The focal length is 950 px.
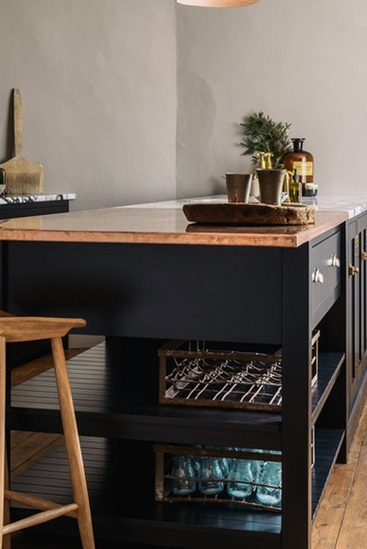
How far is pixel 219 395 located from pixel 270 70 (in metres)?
3.45

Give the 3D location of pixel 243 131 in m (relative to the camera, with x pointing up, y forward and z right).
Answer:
(0.88, 5.79, 0.37)

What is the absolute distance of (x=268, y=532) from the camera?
2.59 meters

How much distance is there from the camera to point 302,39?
566cm

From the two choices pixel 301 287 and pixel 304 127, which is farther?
pixel 304 127

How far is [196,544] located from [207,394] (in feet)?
1.28

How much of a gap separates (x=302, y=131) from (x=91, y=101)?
1.34m

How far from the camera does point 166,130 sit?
19.4ft

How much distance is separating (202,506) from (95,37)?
12.5 feet

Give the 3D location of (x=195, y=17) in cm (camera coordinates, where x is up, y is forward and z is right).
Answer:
(161, 581, 8)

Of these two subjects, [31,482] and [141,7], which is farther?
[141,7]

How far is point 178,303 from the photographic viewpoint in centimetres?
257

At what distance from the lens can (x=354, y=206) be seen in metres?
3.98

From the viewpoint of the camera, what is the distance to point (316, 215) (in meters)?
3.11

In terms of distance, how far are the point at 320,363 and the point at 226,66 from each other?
2.73 meters

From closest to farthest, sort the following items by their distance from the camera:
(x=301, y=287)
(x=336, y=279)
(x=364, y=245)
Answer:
(x=301, y=287) → (x=336, y=279) → (x=364, y=245)

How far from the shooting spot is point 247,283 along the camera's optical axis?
8.29ft

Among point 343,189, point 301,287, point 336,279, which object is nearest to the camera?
point 301,287

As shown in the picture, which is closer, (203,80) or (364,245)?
(364,245)

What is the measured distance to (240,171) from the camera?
5.93 metres

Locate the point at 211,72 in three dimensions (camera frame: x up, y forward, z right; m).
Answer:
(1.26, 5.82, 0.18)

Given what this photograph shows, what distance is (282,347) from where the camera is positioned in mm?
2564

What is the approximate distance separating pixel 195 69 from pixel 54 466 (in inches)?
134
